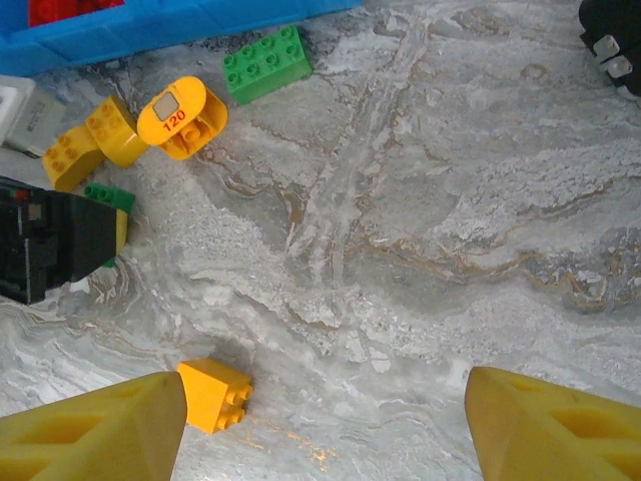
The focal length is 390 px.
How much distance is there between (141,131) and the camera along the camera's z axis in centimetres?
29.6

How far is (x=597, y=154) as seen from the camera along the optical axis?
22.8 cm

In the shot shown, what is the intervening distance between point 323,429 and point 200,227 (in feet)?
0.553

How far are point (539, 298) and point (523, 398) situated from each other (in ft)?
0.569

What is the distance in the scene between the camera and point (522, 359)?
0.220 m

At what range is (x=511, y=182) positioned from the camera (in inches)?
9.42

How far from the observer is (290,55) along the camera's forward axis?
27.8 cm

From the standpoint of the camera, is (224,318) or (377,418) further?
(224,318)

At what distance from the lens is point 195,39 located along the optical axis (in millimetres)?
309

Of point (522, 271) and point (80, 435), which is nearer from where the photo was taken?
point (80, 435)

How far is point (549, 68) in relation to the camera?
0.245 metres

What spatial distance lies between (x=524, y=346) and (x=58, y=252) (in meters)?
0.300

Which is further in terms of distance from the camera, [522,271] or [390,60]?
[390,60]

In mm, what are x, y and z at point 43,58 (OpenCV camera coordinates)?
(-243, -159, 338)

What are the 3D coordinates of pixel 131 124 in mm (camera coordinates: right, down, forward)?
(-158, -97, 324)

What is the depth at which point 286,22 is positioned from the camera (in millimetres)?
284

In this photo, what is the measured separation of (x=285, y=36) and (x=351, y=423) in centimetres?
26.8

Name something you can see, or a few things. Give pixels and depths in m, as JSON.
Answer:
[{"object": "orange brick", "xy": [215, 395], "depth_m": 0.238}, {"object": "long green brick", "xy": [266, 64], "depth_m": 0.284}]
